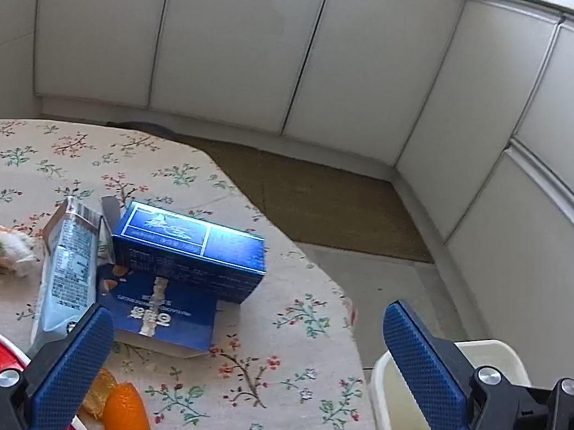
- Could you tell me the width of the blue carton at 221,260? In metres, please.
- 0.048 metres
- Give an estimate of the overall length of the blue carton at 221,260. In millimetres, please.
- 109 millimetres
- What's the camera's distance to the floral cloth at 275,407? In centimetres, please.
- 20.1 centimetres
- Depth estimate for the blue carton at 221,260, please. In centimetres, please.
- 22.7 centimetres
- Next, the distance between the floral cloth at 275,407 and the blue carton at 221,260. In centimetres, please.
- 10.9 centimetres
